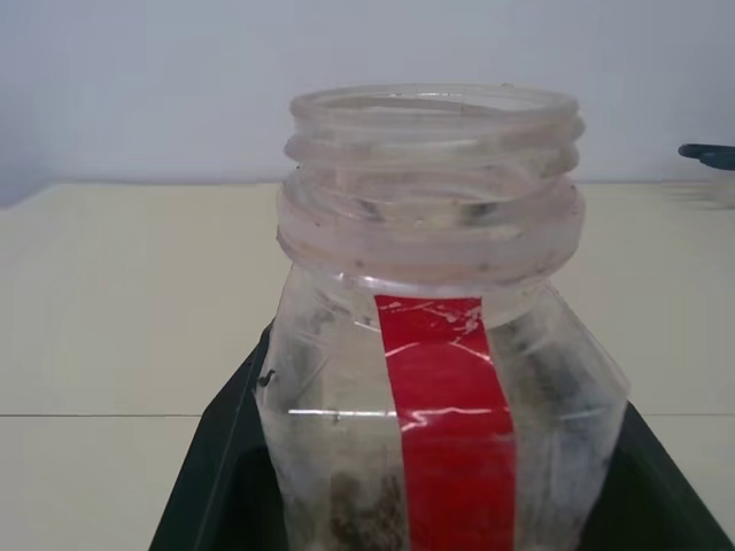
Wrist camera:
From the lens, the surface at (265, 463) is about 6.1 cm away.
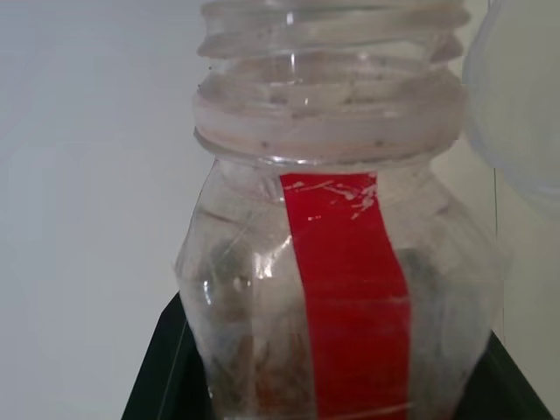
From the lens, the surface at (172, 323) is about 6.7 cm away.
